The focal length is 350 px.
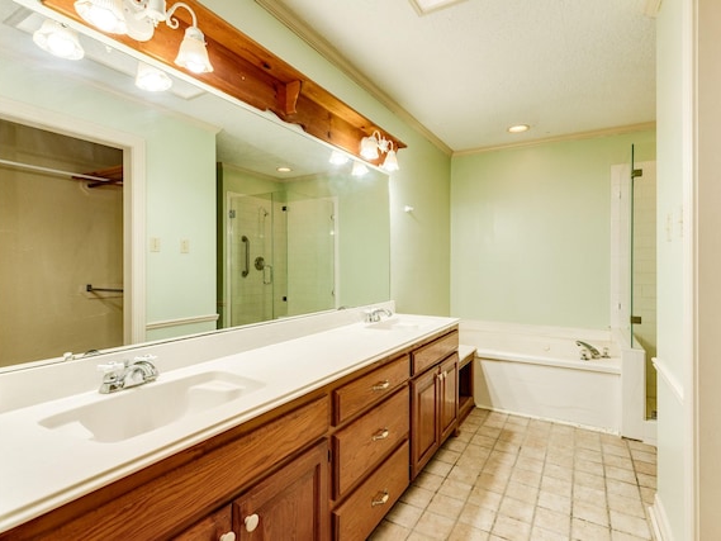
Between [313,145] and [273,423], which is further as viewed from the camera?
[313,145]

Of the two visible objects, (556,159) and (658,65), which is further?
(556,159)

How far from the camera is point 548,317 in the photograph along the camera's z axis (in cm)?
337

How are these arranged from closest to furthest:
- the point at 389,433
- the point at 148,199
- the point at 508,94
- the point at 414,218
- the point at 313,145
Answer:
the point at 148,199, the point at 389,433, the point at 313,145, the point at 508,94, the point at 414,218

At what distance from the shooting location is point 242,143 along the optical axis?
1.63 m

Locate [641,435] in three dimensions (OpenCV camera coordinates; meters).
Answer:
(1.97, 1.15, 2.33)

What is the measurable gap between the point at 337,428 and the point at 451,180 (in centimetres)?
322

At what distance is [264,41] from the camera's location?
5.37ft

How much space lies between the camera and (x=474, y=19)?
1726 millimetres

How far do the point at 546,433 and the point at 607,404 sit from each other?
0.51 meters

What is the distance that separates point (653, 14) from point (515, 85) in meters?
0.80

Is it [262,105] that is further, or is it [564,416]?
[564,416]

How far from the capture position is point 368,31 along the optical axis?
1827 mm

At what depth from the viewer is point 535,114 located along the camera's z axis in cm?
279

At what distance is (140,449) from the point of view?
74 cm

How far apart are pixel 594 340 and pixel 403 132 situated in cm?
254

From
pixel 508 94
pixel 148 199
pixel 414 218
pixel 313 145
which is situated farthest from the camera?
pixel 414 218

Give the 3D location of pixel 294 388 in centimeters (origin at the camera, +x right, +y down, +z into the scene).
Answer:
(-20, 36, 108)

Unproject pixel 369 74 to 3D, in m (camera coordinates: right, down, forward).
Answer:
(0.06, -1.26, 2.23)

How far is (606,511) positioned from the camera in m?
1.69

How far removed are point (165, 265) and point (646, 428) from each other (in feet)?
10.2

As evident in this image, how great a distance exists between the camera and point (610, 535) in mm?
1534

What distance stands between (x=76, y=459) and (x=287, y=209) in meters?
1.45
